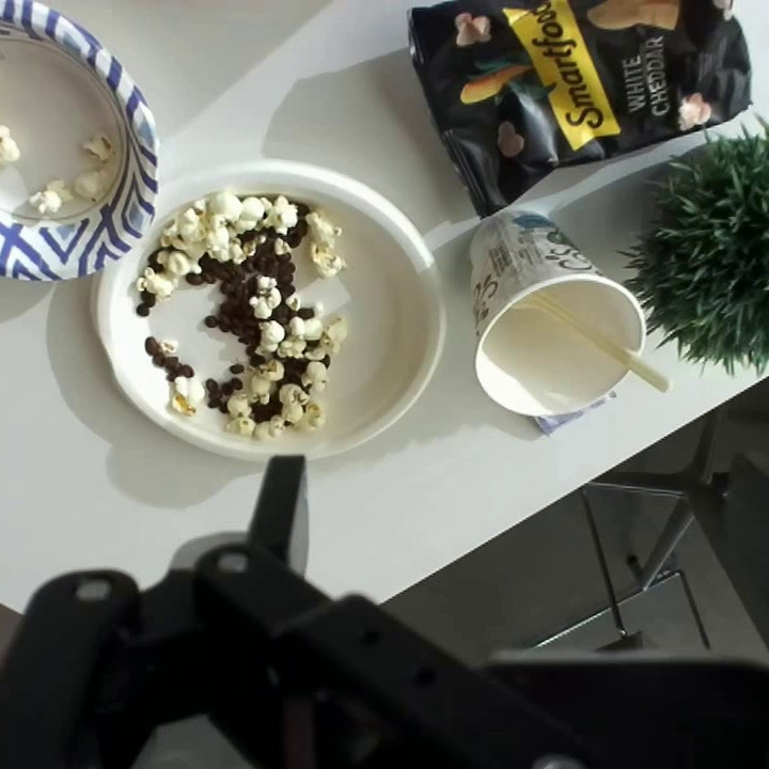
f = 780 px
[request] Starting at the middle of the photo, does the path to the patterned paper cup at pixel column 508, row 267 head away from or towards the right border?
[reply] towards
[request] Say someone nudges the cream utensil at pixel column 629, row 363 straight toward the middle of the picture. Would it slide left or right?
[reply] left
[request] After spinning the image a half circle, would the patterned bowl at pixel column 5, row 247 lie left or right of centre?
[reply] right
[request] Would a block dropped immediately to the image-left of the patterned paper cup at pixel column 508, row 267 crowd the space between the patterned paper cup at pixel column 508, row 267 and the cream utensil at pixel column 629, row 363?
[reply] no
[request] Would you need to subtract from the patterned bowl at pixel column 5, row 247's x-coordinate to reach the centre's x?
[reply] no
